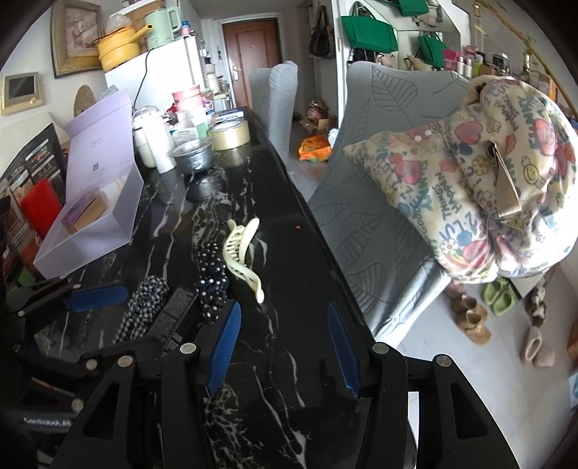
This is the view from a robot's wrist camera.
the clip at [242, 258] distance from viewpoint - 0.215 metres.
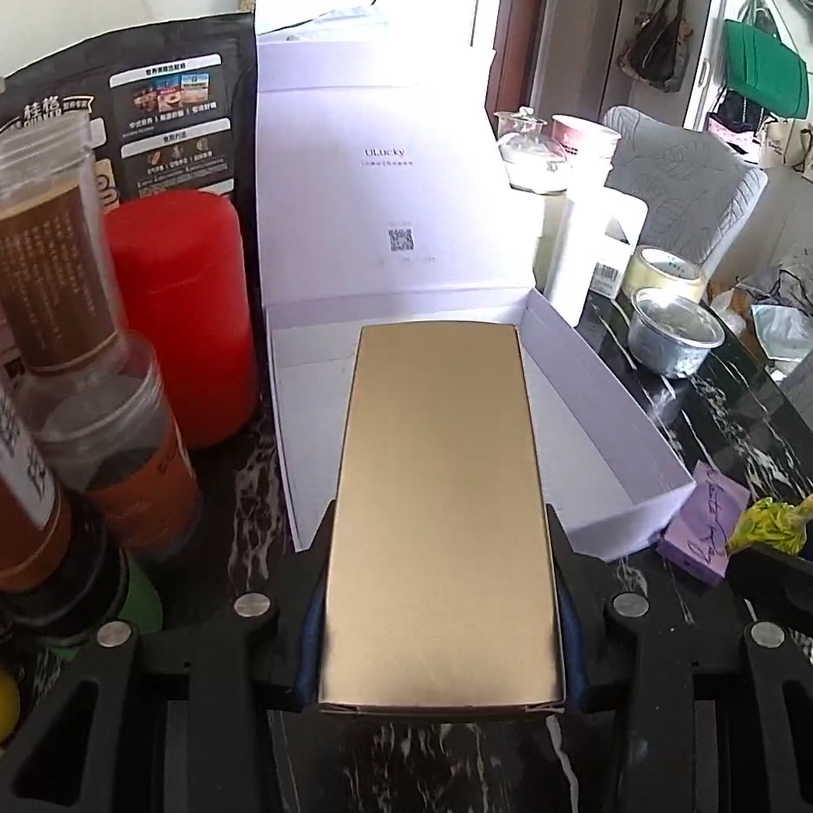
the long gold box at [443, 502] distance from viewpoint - 0.096 metres.
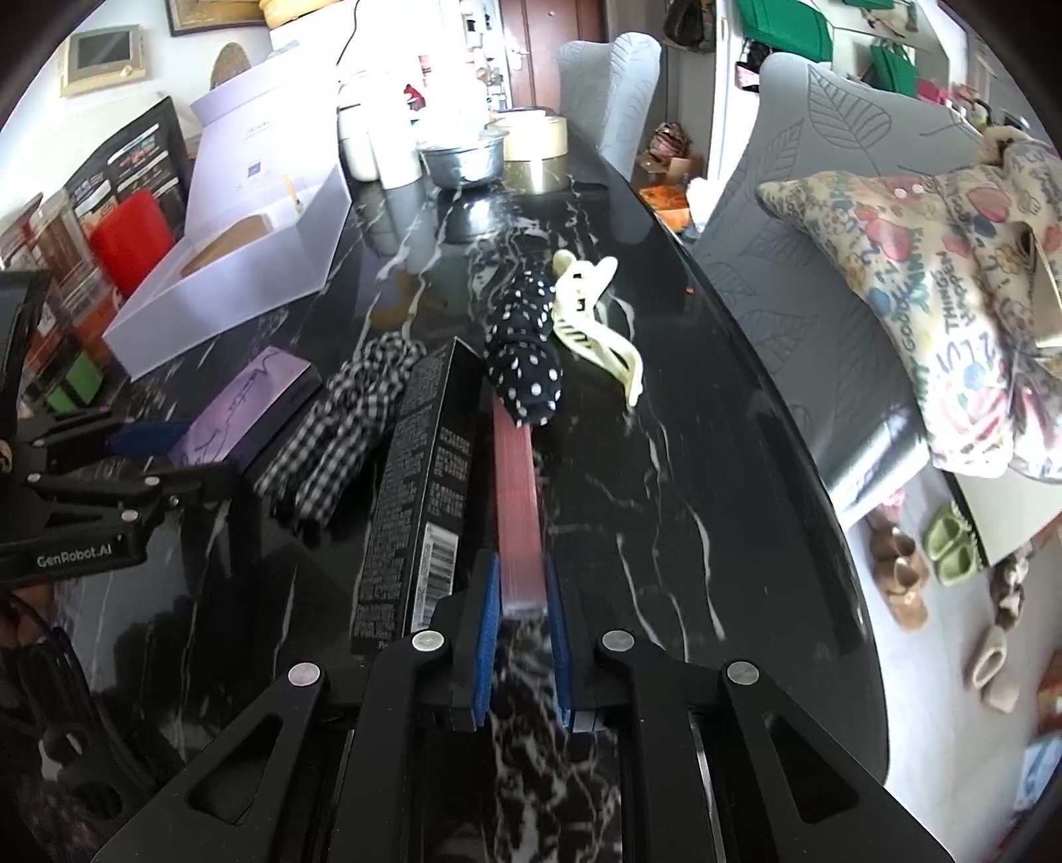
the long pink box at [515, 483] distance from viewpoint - 0.132 metres.
